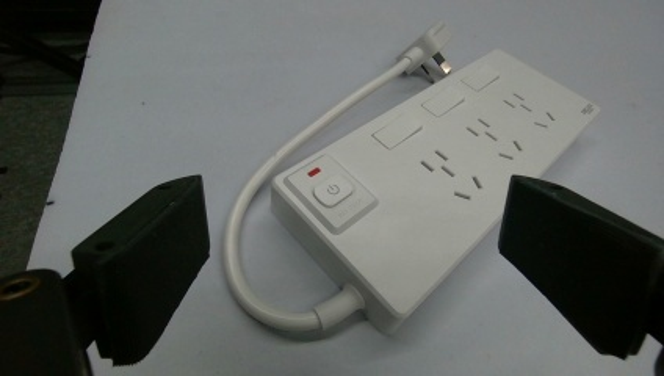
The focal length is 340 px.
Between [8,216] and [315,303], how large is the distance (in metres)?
1.064

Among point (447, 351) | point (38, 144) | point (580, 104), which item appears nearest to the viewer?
point (447, 351)

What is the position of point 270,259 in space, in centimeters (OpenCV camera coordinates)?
(-3.1, 3.5, 16.7)

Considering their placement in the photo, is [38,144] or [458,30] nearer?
[458,30]

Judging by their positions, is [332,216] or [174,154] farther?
[174,154]

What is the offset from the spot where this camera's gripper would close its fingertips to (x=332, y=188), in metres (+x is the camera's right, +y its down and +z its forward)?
(-0.009, -0.007, 0.049)

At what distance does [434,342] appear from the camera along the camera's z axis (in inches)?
6.05

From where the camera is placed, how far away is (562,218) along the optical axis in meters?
0.079

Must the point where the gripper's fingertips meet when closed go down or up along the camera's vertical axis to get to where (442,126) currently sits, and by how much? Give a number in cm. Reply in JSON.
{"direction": "up", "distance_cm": 4.4}

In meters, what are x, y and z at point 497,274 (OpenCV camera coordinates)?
(0.086, 0.045, 0.177)

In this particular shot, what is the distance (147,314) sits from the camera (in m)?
0.067

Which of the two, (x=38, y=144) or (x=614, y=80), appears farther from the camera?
(x=38, y=144)

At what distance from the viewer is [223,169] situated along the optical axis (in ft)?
0.641

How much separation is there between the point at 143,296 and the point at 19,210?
43.53 inches

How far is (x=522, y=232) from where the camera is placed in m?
0.091

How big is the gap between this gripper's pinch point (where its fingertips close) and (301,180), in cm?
5.7

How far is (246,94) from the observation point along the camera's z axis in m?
0.235

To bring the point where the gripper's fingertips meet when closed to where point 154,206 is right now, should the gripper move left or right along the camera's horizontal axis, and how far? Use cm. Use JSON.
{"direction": "left", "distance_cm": 5.0}

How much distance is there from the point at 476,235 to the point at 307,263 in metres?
0.082

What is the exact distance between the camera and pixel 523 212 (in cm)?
9.0

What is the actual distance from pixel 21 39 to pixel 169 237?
1419 mm

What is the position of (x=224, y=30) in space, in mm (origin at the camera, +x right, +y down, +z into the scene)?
(-88, -129, 277)

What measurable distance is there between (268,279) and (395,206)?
0.070m

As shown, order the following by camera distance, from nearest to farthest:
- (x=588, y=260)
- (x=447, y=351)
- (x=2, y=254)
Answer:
(x=588, y=260)
(x=447, y=351)
(x=2, y=254)

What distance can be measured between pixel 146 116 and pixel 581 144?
11.80 inches

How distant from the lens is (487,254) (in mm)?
183

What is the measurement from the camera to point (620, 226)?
0.067m
